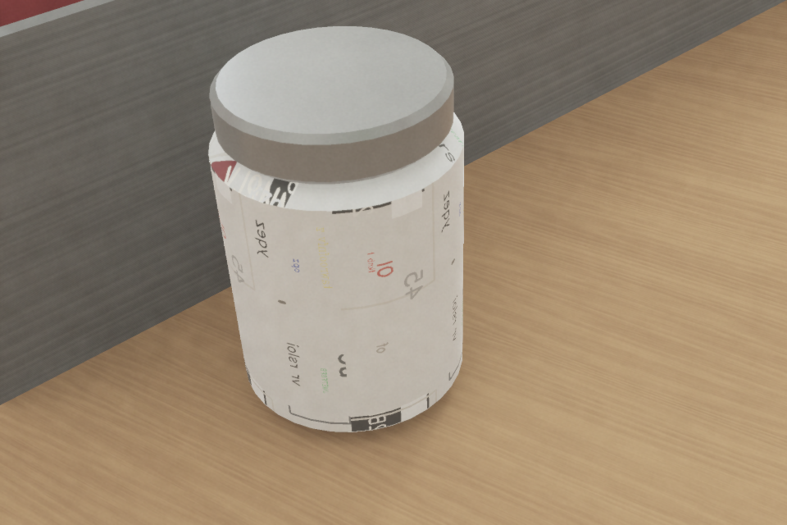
Looking through the camera, the spot at pixel column 420, row 362 is about 30 cm away.
The distance between the lens and the jar near column 343, row 222 is 26 cm.
By my estimate, the spot at pixel column 289, row 299 is 28 cm from the camera.
The spot at pixel column 633, row 4 has a depth from the camera of 47 cm.
The spot at pixel column 661, row 404 lies at roughly 32 cm from the camera.
The distance of the jar near column 343, row 222 from the spot at pixel column 661, row 404 is about 13 cm.
Comparing how far the spot at pixel column 218, row 340 and the spot at pixel column 27, row 139 are from the camera, the nearer is the spot at pixel column 27, row 139.
The spot at pixel column 203, row 440 appears at a camera distance of 32 cm.
